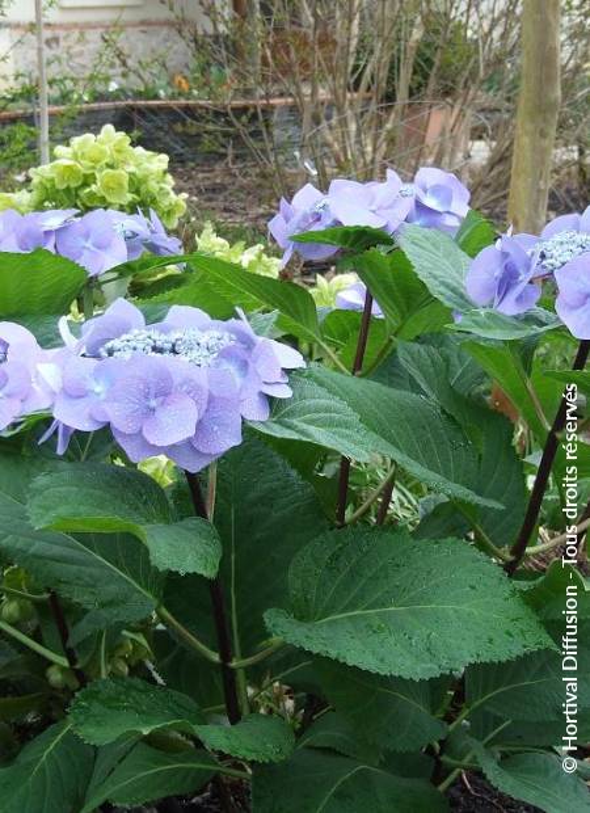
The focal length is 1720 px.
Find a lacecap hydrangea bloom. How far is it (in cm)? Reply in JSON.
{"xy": [369, 209], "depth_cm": 103.1}
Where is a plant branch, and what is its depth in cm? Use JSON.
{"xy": [219, 616], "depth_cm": 88.6}
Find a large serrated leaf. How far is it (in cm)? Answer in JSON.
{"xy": [404, 605], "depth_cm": 85.9}
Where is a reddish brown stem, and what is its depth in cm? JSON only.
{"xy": [354, 370], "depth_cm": 107.1}
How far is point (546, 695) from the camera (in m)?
0.940
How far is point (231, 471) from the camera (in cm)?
95.4
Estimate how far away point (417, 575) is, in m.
0.871
